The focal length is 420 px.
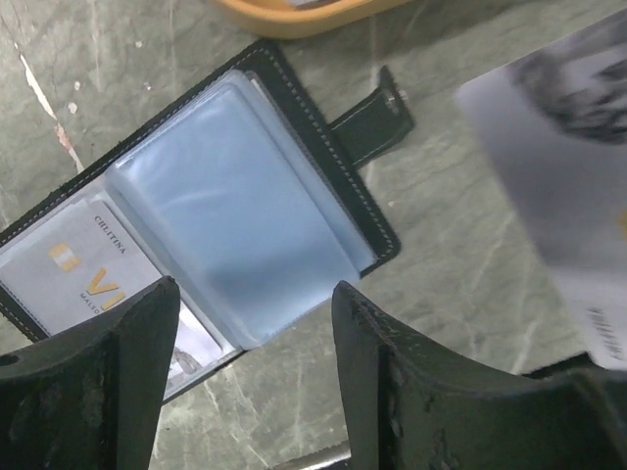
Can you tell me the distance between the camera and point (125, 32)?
0.152m

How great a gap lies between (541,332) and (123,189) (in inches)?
7.89

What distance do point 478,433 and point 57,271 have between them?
6.67 inches

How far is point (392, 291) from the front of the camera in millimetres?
196

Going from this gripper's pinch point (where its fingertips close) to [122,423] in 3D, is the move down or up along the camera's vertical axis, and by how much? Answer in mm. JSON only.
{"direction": "down", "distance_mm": 24}

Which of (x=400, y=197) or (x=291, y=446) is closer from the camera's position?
(x=400, y=197)

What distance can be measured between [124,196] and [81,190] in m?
0.018

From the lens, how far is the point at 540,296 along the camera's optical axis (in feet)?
0.677

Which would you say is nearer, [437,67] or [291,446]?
[437,67]

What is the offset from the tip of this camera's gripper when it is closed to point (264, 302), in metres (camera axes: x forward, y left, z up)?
(0.030, 0.000, -0.010)

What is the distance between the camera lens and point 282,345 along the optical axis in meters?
0.197

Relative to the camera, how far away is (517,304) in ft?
0.675

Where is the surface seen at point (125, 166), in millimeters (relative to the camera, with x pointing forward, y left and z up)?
(156, 72, 26)

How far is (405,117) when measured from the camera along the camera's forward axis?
175 millimetres

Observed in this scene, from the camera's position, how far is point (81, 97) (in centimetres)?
15.6

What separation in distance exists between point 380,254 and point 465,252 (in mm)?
40

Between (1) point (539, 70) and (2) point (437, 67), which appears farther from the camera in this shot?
(2) point (437, 67)

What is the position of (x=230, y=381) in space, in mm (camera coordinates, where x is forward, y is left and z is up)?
(198, 40, -70)

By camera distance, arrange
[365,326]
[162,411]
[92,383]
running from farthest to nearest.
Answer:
[162,411] → [365,326] → [92,383]

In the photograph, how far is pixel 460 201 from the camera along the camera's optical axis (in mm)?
188

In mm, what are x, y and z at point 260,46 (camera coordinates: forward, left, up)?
(160, 20, 72)

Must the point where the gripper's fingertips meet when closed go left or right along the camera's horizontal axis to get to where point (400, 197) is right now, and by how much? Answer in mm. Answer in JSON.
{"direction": "right", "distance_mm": 57}

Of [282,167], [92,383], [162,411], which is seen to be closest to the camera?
[92,383]

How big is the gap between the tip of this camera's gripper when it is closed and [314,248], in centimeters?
3.6

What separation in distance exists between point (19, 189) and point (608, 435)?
19.4 cm

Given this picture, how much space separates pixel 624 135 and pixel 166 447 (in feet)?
0.716

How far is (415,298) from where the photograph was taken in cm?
19.8
